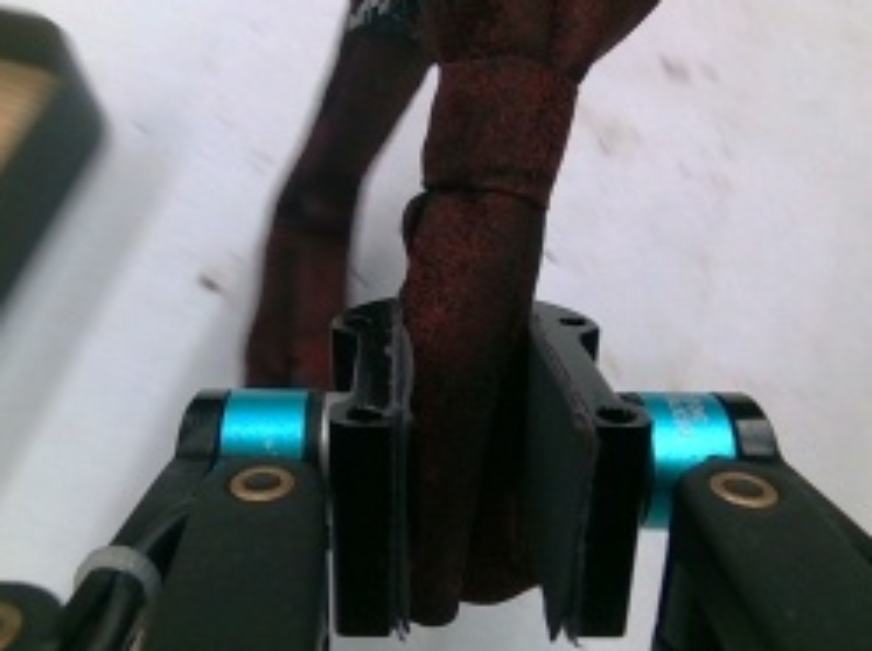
**Does the dark red cloth strap at column 506, row 99 measure less than 3 centimetres from side to side? Write 1 for yes and 0 for no.**
1

